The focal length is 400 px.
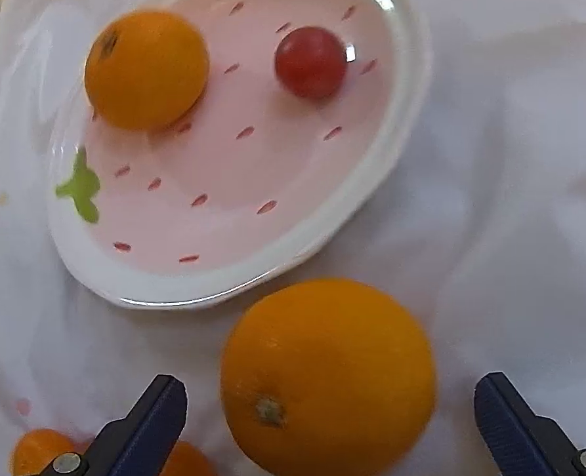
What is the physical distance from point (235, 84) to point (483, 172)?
12.3 cm

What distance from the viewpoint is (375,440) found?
8.7 cm

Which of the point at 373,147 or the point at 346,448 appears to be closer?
the point at 346,448

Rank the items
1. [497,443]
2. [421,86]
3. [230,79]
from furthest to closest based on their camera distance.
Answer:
[230,79]
[421,86]
[497,443]

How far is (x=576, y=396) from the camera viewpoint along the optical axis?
3.55 inches

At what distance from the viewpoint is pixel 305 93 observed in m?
0.158

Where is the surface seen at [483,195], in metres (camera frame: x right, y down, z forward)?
(0.063, -0.015, 0.123)

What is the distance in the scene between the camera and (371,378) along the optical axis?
0.089m

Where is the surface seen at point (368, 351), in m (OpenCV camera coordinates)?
(0.018, 0.027, 0.092)

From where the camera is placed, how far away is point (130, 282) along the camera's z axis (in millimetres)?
149

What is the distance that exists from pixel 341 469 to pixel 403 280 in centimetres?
6.4

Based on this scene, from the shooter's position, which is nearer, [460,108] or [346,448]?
[346,448]

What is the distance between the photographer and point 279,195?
0.160m

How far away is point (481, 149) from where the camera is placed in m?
0.129

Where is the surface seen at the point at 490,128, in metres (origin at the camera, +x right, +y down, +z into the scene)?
(0.069, -0.040, 0.128)

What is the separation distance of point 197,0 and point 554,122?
7.73 inches

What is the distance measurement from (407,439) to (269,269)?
0.065 m

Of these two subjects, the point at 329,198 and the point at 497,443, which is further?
the point at 329,198

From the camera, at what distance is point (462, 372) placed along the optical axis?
11.0cm

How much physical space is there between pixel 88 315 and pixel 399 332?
14.8 centimetres

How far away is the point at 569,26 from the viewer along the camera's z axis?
118mm

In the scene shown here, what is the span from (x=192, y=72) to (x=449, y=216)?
4.99 inches

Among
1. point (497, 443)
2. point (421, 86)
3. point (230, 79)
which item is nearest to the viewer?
point (497, 443)
